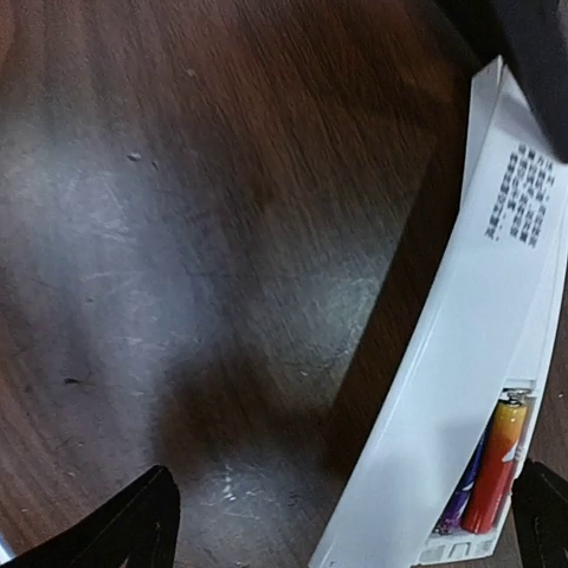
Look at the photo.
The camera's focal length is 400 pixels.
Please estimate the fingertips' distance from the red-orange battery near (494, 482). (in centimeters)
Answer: ~4.4 centimeters
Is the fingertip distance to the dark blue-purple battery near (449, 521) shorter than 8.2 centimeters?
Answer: yes
